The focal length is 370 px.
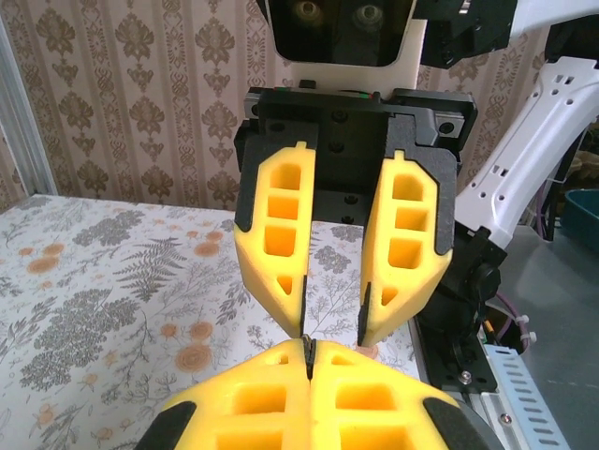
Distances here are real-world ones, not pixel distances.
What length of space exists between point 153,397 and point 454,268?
33.8 cm

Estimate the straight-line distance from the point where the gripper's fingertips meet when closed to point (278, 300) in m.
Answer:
0.03

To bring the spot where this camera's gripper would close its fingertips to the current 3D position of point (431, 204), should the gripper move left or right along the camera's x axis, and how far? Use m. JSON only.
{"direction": "right", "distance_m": 0.042}

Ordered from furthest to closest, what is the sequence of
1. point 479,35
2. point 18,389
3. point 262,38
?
point 262,38 → point 18,389 → point 479,35

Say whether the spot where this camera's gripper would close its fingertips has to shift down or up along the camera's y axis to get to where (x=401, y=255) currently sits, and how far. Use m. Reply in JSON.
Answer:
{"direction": "up", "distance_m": 0.024}

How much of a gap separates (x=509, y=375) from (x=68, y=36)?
0.85m

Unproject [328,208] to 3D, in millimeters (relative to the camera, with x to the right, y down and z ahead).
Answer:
(13, -8, 179)

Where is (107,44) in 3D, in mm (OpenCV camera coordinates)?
(-344, -318, 634)

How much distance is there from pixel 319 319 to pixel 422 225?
0.37m

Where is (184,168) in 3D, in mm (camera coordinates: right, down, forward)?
(-240, -116, 741)

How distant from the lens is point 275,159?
0.435ft

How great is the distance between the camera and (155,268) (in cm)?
54.7

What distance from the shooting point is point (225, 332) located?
0.45 m

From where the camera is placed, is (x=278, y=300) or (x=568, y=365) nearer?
(x=278, y=300)

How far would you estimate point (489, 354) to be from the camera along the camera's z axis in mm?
437

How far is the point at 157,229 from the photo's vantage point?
64.1 centimetres

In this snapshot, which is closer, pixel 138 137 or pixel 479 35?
pixel 479 35

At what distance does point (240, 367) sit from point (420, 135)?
0.343 ft

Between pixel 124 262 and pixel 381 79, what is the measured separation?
1.699 feet

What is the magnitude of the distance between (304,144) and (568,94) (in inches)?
13.67

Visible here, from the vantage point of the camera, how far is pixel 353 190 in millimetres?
172

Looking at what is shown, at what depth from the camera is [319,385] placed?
6.8 cm

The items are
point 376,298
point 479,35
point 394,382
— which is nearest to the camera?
point 394,382

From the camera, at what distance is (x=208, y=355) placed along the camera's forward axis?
16.36 inches

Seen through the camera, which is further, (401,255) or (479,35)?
(479,35)

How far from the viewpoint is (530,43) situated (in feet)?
1.91

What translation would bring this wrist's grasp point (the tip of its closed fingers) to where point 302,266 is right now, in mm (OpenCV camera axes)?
(-2, -21, 24)
